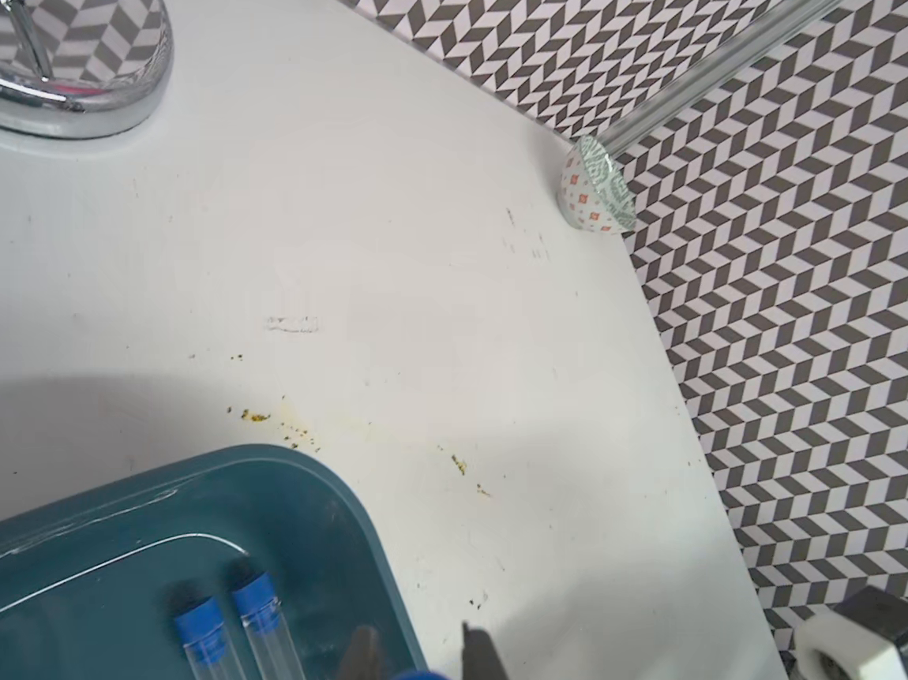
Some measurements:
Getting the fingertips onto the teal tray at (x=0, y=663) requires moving 0.123 metres left, 0.075 metres down and 0.044 metres forward.
